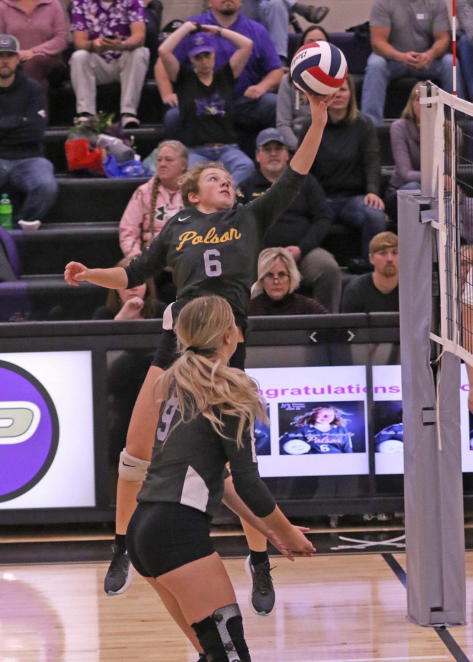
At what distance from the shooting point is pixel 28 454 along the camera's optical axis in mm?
11945

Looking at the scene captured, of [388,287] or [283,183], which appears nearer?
[283,183]

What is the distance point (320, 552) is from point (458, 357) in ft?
8.89

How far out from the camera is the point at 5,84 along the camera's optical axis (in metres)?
15.7

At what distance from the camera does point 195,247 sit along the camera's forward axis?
8.02m

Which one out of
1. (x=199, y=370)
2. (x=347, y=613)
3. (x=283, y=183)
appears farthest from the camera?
(x=347, y=613)

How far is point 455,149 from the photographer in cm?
884

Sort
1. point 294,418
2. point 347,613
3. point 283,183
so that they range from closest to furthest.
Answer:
1. point 283,183
2. point 347,613
3. point 294,418

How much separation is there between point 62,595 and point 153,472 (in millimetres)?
4120

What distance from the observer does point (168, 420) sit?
6.37 metres

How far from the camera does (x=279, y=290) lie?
502 inches

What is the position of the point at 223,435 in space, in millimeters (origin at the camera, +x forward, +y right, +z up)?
(6105, -44, -361)

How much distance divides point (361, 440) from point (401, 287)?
309 centimetres

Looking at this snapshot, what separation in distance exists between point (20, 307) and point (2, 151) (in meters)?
2.12

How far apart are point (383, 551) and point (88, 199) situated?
6.31 meters

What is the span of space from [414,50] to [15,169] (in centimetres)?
425

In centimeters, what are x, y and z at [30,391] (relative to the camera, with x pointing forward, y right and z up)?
(1199, -139, -41)

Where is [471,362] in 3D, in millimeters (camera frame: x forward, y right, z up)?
(8125, 1076, -143)

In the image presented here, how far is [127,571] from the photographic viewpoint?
8703 millimetres

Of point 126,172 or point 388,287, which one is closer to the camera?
point 388,287

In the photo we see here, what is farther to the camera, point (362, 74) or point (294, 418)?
point (362, 74)

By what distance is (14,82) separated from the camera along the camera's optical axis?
15820 millimetres

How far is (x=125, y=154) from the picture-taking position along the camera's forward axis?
1644 centimetres
